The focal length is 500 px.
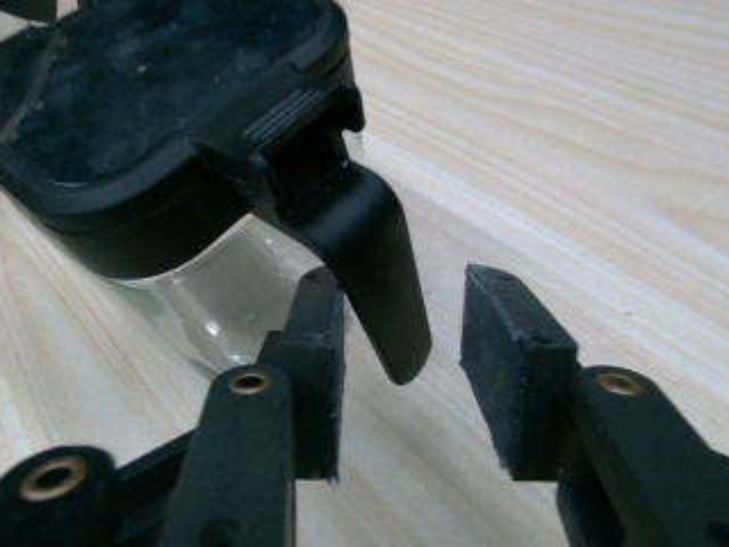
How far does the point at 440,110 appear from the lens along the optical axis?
0.216m

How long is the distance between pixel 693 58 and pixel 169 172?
234mm

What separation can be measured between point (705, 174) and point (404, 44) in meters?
0.149

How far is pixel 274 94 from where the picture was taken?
0.087 metres

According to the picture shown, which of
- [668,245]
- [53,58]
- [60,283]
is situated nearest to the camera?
[53,58]

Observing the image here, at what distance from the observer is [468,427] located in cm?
13.7

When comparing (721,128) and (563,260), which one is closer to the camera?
(563,260)

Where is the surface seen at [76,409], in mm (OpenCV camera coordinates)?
(-91, 43, 155)

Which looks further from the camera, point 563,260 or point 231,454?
point 563,260

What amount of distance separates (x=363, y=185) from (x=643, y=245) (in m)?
0.118

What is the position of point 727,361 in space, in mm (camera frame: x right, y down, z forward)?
(102, 25, 138)

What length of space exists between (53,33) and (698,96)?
0.743 feet

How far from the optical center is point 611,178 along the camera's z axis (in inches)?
7.14

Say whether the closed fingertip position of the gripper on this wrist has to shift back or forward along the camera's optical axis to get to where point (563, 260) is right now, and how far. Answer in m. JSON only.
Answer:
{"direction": "forward", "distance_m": 0.051}

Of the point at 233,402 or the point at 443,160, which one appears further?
the point at 443,160

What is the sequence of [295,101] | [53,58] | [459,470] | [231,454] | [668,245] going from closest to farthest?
[231,454] < [295,101] < [53,58] < [459,470] < [668,245]

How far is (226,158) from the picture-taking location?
3.20 inches

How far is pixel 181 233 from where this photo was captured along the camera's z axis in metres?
0.091

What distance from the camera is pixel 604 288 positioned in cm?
15.6

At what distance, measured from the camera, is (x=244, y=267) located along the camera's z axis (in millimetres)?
179

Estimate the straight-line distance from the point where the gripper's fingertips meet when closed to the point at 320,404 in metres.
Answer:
0.044

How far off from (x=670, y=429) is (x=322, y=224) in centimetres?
5.9

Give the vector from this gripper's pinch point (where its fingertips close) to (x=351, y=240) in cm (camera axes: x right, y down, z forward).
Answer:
(-1.1, -1.2, -2.4)

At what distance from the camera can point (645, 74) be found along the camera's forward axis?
21.3 cm

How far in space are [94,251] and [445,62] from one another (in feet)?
0.644

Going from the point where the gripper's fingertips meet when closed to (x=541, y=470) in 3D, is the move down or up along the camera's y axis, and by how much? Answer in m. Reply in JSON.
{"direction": "down", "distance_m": 0.024}

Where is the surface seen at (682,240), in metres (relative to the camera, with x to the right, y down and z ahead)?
(0.105, -0.011, 0.162)
